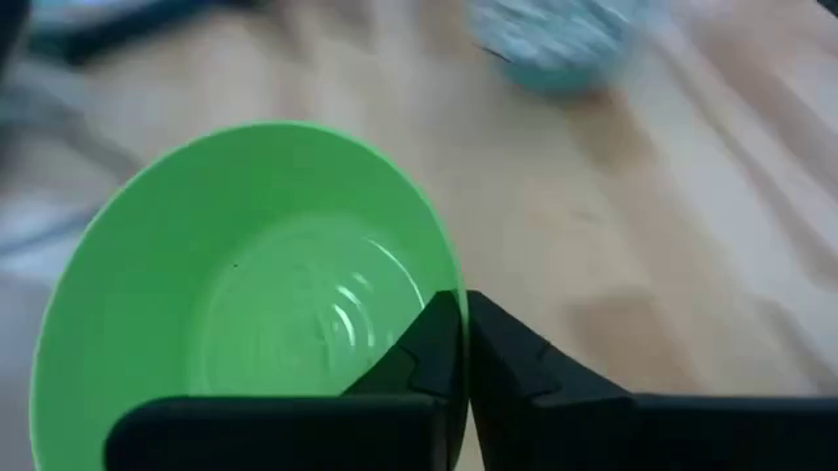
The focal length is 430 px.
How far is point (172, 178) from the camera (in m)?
0.127
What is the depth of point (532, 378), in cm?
6.3
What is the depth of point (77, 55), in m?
0.503
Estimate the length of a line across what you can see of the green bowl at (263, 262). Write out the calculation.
Actual span ≈ 11.0 cm
Edges: (41, 337), (433, 214)
Span in pixels = √((433 - 41)² + (337 - 214)²) = 411 px
